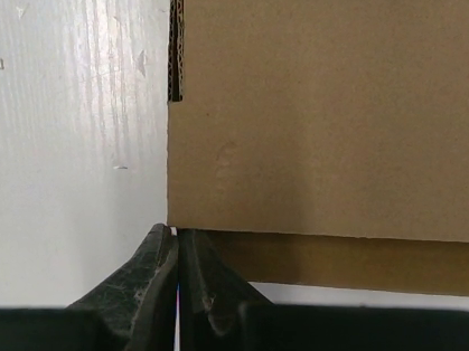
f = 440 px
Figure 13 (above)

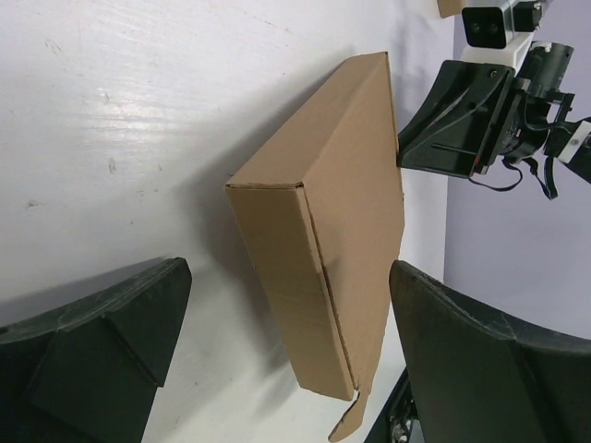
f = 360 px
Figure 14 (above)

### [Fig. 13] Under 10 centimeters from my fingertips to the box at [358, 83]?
Yes

